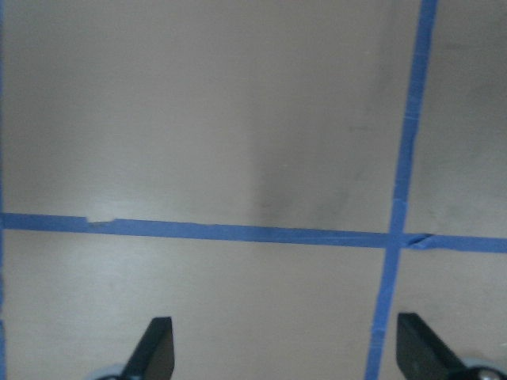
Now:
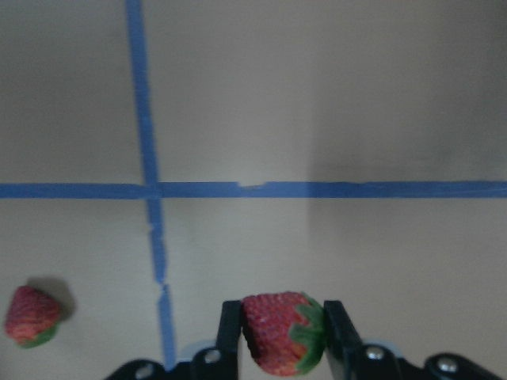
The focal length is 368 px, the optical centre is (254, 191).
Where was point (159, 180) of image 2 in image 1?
[2, 210]
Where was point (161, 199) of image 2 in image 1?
[3, 230]
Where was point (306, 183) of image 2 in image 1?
[155, 222]
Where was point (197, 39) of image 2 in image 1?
[48, 74]
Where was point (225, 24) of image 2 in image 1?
[77, 62]
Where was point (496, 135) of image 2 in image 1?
[328, 189]
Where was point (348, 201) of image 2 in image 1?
[195, 242]
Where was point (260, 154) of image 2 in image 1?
[109, 191]
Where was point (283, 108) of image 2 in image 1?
[134, 148]
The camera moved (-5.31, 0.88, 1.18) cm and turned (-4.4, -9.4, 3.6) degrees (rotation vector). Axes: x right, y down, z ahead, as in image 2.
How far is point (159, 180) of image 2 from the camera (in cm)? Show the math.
Match in image 1: (2, 210)
Lens distortion: small
With the camera's turn undone = (2, 210) rotated by (4.4, 9.4, -3.6) degrees = (83, 194)
Parallax in x = 83 - 159 = -76 px
Pixels from centre = 83 - 254 = -171 px
Depth = (focal length × move right - pixels from centre × move ahead) / parallax = (368 × (-5.31) - (-171) × 1.18) / (-76) = (-1954.08 - (-201.78)) / (-76) = -1752.3 / (-76) = 23.1 cm
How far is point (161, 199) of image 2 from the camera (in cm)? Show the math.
Match in image 1: (3, 230)
Lens distortion: small
With the camera's turn undone = (3, 230) rotated by (4.4, 9.4, -3.6) degrees = (86, 212)
Parallax in x = 86 - 161 = -75 px
Pixels from centre = 86 - 254 = -168 px
Depth = (focal length × move right - pixels from centre × move ahead) / parallax = (368 × (-5.31) - (-168) × 1.18) / (-75) = (-1954.08 - (-198.24)) / (-75) = -1755.84 / (-75) = 23.4 cm
